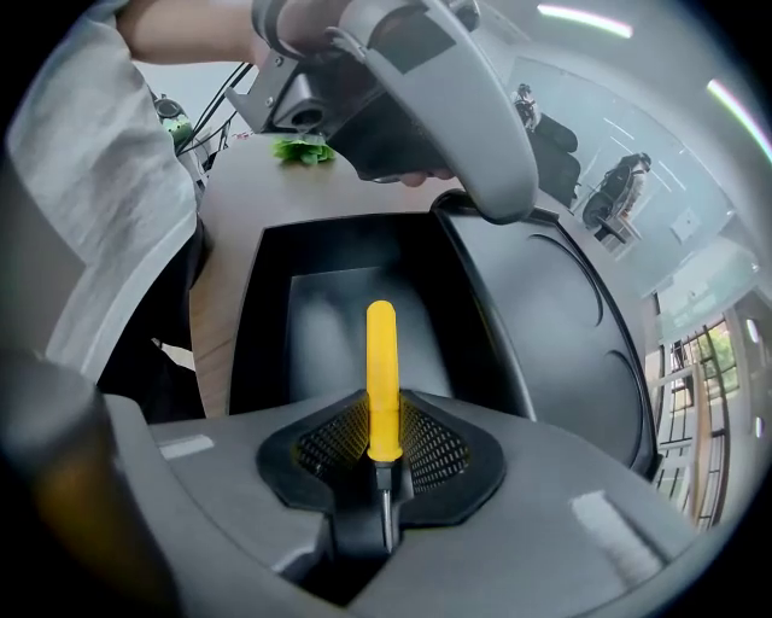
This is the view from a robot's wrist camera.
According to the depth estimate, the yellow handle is 12.6 centimeters from the camera.
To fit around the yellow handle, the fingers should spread 2.1 centimeters.
